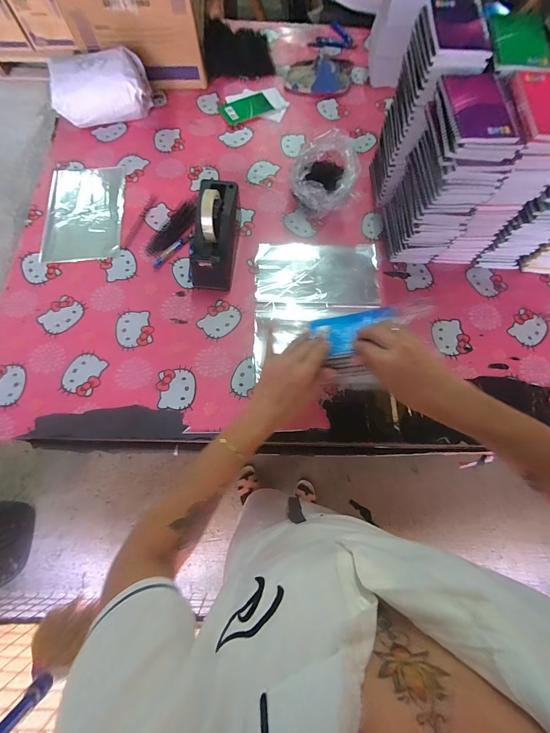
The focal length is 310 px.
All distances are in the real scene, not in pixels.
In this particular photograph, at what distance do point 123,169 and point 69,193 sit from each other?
0.457 feet

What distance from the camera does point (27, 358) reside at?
596mm

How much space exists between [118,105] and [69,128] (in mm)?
158

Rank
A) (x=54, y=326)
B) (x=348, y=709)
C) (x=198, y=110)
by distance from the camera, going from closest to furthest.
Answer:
(x=348, y=709)
(x=54, y=326)
(x=198, y=110)

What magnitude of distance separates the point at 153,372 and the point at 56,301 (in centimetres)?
26.6

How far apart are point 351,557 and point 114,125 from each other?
3.500 feet

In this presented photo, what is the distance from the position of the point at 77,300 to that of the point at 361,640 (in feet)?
2.337

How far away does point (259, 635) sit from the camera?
214 mm

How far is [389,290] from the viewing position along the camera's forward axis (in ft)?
2.164

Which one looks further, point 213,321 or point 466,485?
point 466,485

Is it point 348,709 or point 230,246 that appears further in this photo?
point 230,246

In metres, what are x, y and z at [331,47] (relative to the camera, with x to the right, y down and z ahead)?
(0.166, -0.934, 0.898)

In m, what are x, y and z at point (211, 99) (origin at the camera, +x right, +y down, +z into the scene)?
(-0.170, -0.721, 0.827)

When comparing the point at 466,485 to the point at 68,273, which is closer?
the point at 68,273

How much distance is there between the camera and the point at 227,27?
2.862 ft

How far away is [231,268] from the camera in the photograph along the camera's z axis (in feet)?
2.138

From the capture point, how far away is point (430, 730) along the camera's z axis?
0.516ft

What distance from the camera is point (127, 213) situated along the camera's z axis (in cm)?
70.3

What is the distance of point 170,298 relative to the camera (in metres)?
0.639

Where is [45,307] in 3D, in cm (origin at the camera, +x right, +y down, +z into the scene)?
(-47.3, -12.1, 63.1)

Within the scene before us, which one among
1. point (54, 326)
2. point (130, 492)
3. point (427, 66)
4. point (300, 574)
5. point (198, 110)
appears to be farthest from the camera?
point (130, 492)

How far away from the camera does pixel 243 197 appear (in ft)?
2.375

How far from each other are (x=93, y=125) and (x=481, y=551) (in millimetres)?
2090
